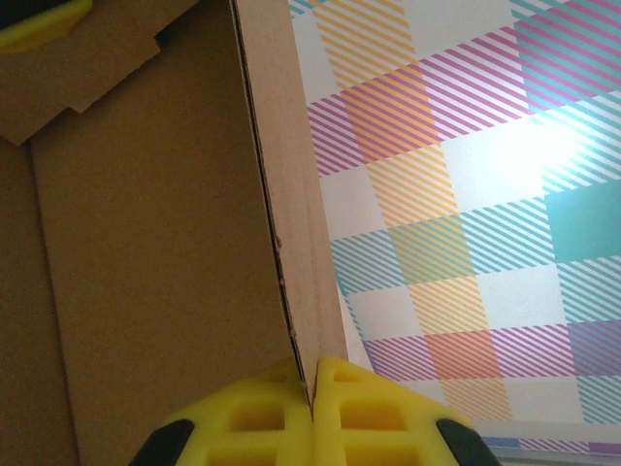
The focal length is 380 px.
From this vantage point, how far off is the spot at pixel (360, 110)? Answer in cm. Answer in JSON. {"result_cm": 42.7}
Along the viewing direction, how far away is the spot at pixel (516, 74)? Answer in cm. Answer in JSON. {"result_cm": 36.3}
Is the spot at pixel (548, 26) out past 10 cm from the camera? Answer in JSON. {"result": true}
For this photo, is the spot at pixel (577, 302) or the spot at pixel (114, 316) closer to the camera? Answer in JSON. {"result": "spot at pixel (114, 316)"}
